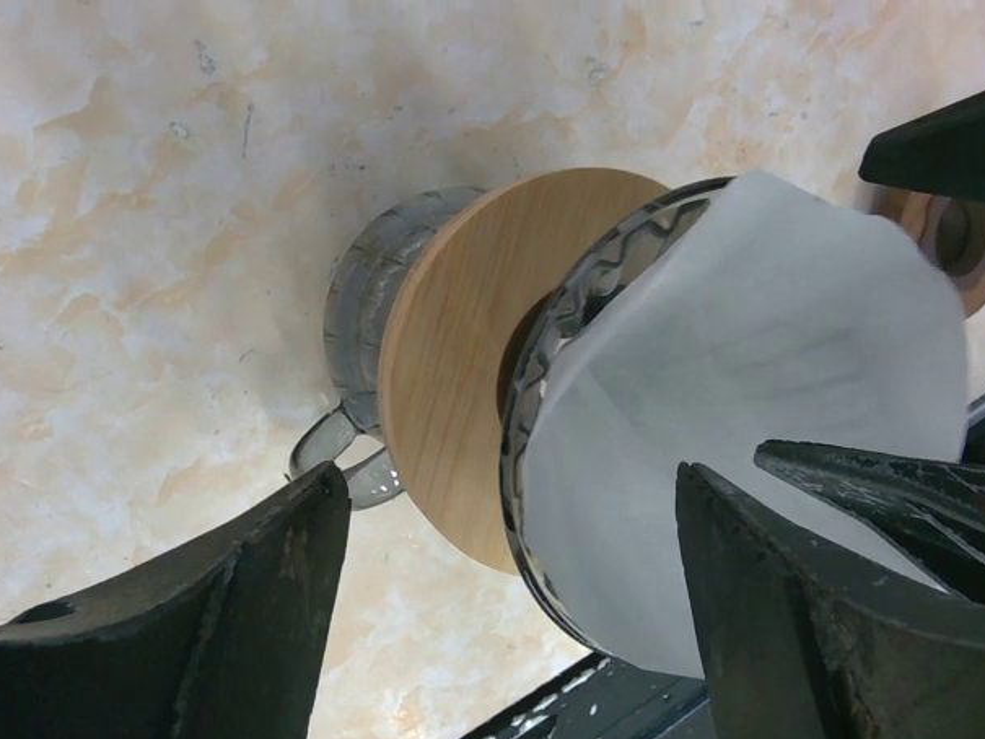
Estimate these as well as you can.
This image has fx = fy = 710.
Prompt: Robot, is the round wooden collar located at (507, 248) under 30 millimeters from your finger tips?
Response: No.

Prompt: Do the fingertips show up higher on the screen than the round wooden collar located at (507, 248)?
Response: No.

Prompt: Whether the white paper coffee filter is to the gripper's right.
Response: Yes.

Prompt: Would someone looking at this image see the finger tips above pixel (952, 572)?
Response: Yes.

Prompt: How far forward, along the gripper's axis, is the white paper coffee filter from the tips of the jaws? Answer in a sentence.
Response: The white paper coffee filter lies ahead of the gripper tips, along the gripper axis, by 29 millimeters.

